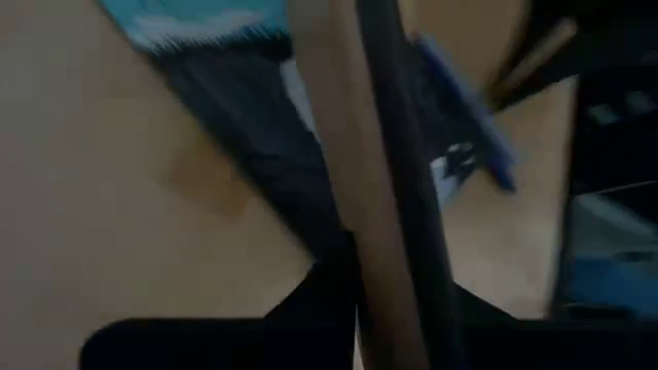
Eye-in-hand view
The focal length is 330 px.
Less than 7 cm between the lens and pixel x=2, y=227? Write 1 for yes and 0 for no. 0
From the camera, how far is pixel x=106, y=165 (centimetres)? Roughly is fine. Approximately 15 cm
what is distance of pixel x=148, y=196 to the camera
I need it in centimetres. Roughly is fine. Approximately 16 cm
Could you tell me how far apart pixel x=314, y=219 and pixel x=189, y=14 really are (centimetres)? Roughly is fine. Approximately 14 cm
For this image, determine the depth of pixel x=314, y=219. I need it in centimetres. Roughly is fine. Approximately 19 cm
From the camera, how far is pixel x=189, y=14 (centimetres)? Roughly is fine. Approximately 19 cm
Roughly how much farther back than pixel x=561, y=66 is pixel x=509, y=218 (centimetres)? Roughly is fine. Approximately 8 cm
